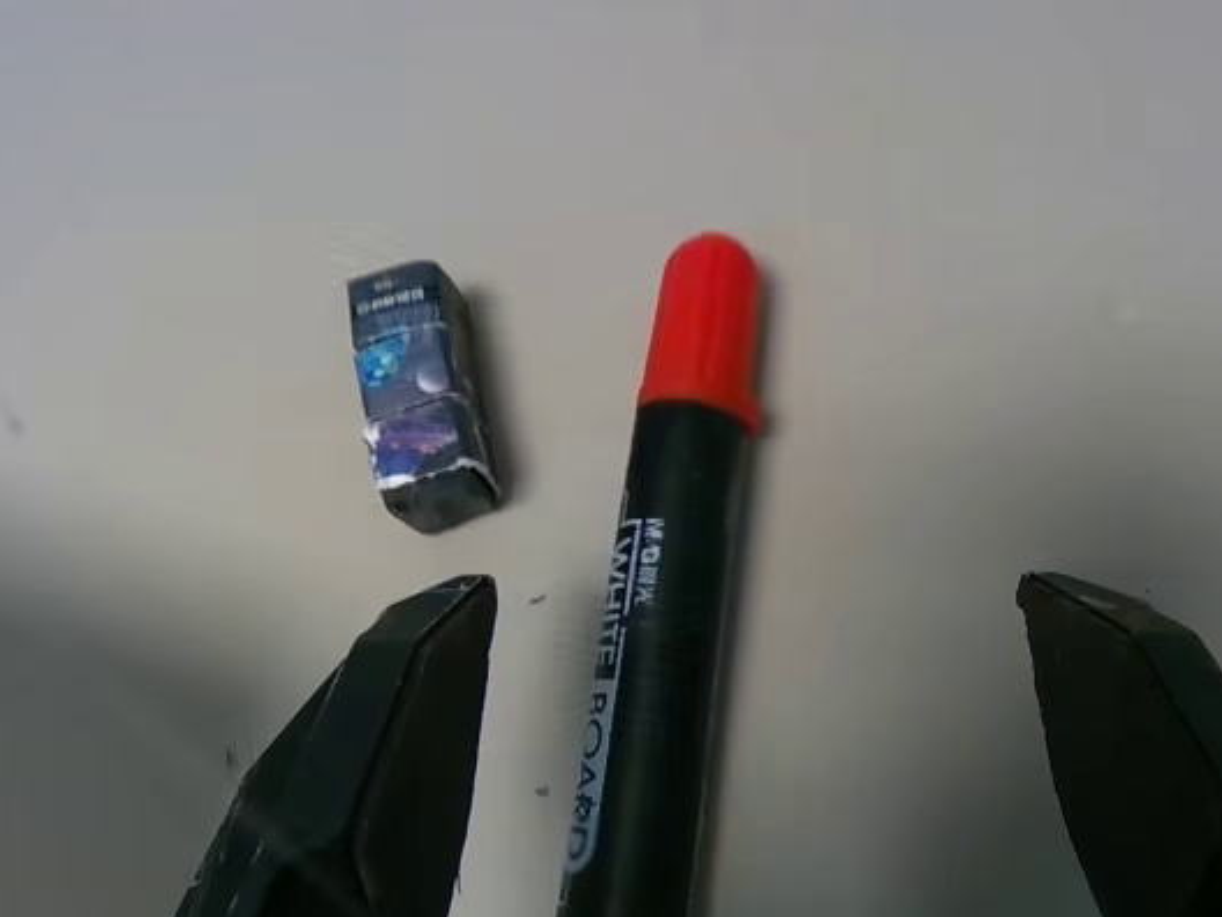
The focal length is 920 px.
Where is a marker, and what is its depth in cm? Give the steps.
Location: (667, 603)
Edge pixels: (610, 583), (733, 602)
Span in pixels = √((733 − 610)² + (602 − 583)²) = 124 px
Physical span ≈ 1.9 cm
Depth = focal length × physical span ÷ span in pixels = 920 × 1.9 ÷ 124 = 14.1 cm
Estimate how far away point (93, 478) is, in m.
0.16
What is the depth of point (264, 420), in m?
0.16
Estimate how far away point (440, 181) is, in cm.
16.9
